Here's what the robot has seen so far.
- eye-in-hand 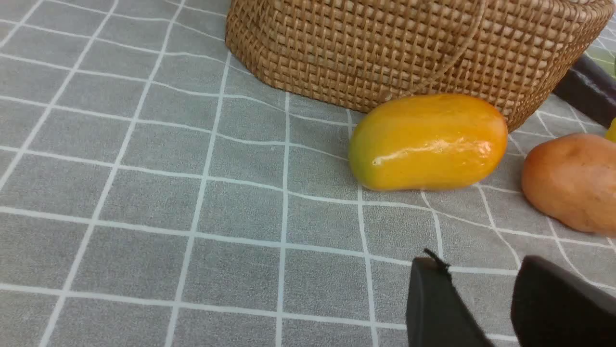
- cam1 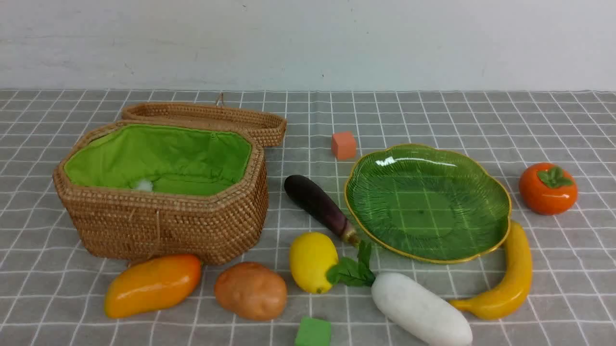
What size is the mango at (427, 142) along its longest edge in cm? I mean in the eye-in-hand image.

approximately 10.1 cm

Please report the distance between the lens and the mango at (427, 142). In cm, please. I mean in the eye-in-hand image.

approximately 25.4 cm

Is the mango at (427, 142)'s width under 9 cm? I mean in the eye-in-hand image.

yes

